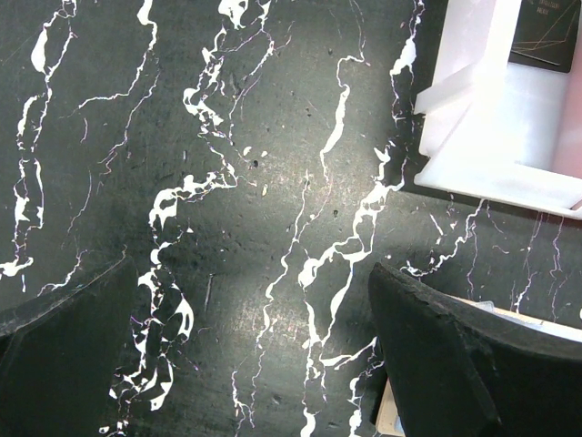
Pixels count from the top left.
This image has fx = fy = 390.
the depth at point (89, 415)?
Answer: ~0.105 m
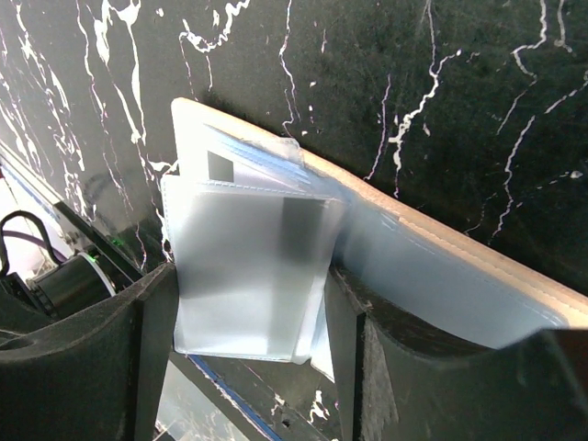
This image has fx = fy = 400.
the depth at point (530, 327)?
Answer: ~0.100 m
